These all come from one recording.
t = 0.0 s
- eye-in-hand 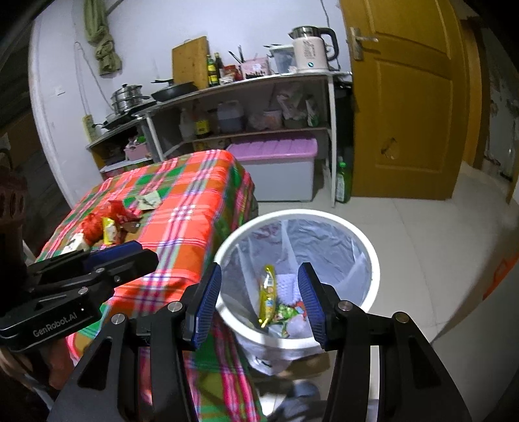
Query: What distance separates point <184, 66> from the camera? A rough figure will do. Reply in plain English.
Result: Point <184, 66> sits 103 centimeters from the camera.
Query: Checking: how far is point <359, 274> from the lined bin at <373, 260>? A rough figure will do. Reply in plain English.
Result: The Euclidean distance from point <359, 274> to the lined bin at <373, 260> measures 4 centimeters.
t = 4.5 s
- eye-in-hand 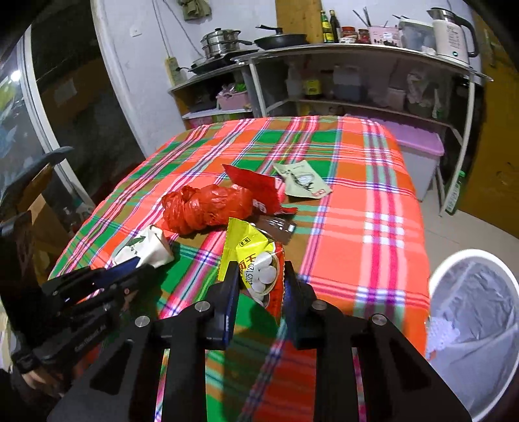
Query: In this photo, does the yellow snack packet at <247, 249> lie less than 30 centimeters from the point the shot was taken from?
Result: Yes.
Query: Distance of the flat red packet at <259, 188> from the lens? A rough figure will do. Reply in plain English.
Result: The flat red packet at <259, 188> is at a depth of 18 centimeters.
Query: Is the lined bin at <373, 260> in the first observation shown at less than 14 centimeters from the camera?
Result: No.
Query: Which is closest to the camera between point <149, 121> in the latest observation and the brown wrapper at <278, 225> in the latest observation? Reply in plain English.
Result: Depth-wise, of point <149, 121> in the latest observation and the brown wrapper at <278, 225> in the latest observation, the nearer is the brown wrapper at <278, 225> in the latest observation.
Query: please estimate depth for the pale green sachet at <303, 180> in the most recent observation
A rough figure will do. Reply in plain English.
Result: The distance between the lens and the pale green sachet at <303, 180> in the most recent observation is 25 centimeters.
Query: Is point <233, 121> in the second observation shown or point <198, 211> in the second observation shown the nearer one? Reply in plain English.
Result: Measured from the camera, the closer of point <233, 121> in the second observation shown and point <198, 211> in the second observation shown is point <198, 211> in the second observation shown.
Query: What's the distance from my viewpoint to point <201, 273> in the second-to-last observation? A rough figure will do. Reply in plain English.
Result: The range from the camera to point <201, 273> in the second-to-last observation is 25 centimeters.
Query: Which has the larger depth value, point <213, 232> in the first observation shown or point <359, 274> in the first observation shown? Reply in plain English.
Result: Of the two, point <213, 232> in the first observation shown and point <359, 274> in the first observation shown, the farther is point <213, 232> in the first observation shown.
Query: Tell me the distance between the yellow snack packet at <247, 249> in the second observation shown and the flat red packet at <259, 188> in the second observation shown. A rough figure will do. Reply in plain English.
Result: The yellow snack packet at <247, 249> in the second observation shown and the flat red packet at <259, 188> in the second observation shown sit about 8 centimeters from each other.
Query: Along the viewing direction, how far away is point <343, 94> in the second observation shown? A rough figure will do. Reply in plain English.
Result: Relative to the camera, point <343, 94> in the second observation shown sits at a depth of 88 centimeters.
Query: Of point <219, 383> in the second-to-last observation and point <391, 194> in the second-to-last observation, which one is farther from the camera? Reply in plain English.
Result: Of point <391, 194> in the second-to-last observation and point <219, 383> in the second-to-last observation, the more distant from the viewpoint is point <391, 194> in the second-to-last observation.
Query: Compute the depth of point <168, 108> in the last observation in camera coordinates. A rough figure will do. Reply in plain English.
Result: Point <168, 108> in the last observation sits 120 centimeters from the camera.
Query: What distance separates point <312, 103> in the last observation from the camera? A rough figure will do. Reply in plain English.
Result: The z-distance from the camera to point <312, 103> in the last observation is 107 centimeters.
